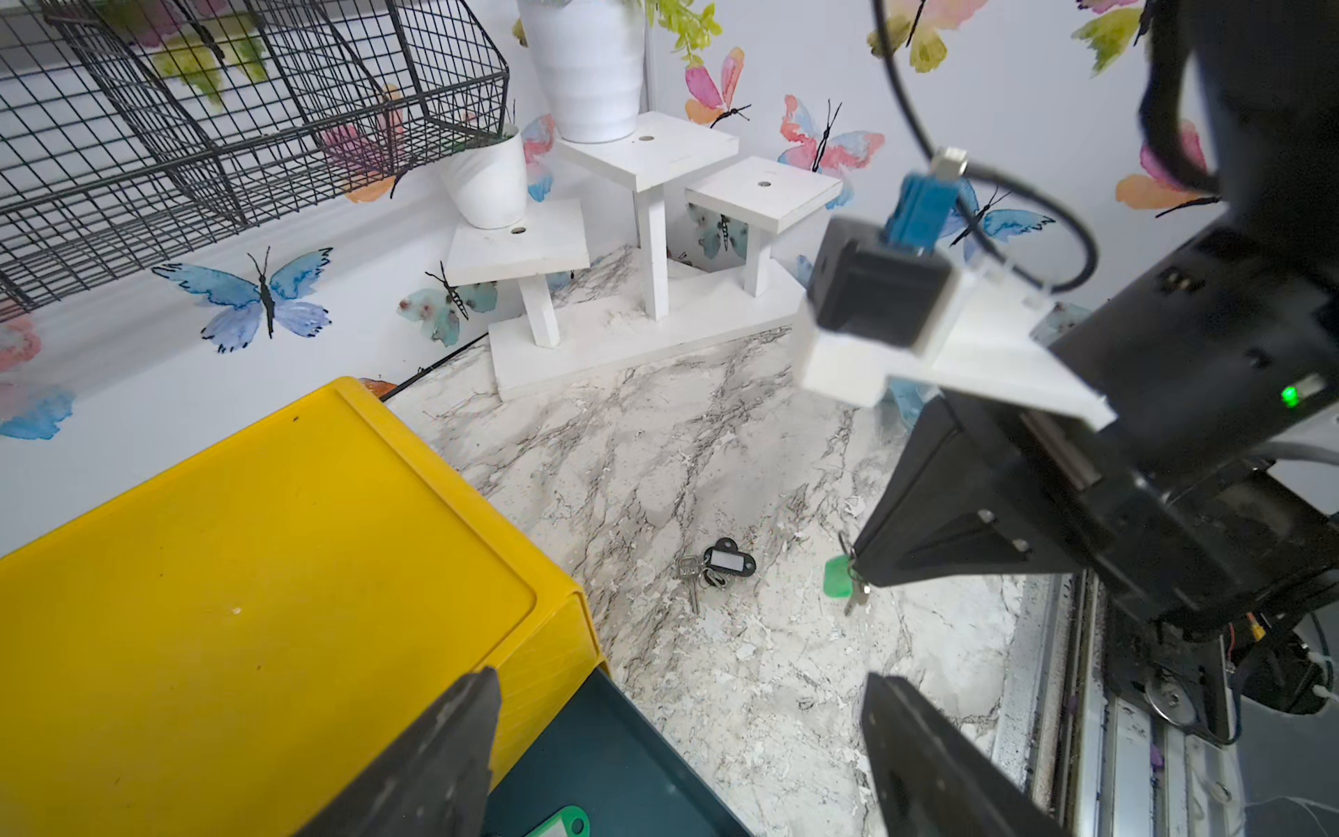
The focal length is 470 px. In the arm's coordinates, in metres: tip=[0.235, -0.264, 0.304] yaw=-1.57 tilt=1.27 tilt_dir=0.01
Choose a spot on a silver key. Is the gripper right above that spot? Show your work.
Silver key: at (685, 565)
Going straight down, the gripper lands at: (684, 780)
Gap right in the picture ≈ 0.001 m
Gap up in the picture ≈ 0.197 m
Picture right, in the arm's axes = (cos(yaw), sin(yaw)) = (cos(-1.57), sin(-1.57)) = (0.001, -1.000)
Picture up, in the arm's axes = (-sin(yaw), cos(yaw)) = (1.000, 0.001)
Move = gap right × picture right + gap up × picture up = 0.001 × (0.001, -1.000) + 0.197 × (1.000, 0.001) = (0.197, -0.001) m
New position = tip + move = (0.235, -0.264) + (0.197, -0.001) = (0.432, -0.265) m
Length of the move = √(0.197² + (-0.001)²) = 0.197 m
Lined up (within 0.02 m)? 0.197 ≥ 0.02, so no
